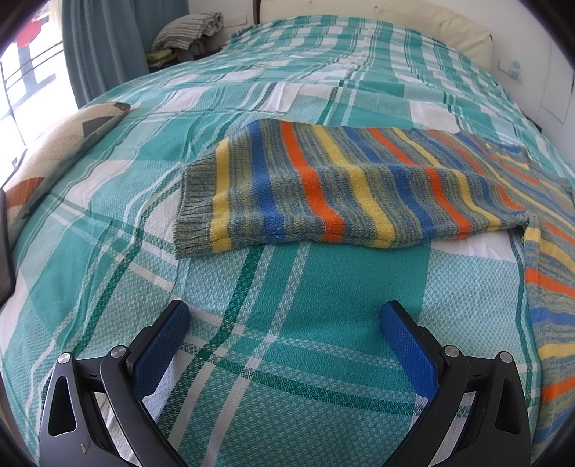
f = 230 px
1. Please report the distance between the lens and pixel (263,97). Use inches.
9.1
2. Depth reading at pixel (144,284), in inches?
3.9
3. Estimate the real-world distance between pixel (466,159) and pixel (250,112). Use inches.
8.6
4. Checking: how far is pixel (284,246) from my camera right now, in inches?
4.3
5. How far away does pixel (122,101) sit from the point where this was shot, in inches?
16.0
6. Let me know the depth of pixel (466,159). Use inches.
6.0
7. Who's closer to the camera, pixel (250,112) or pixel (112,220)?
pixel (112,220)
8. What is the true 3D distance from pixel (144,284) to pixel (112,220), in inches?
2.7
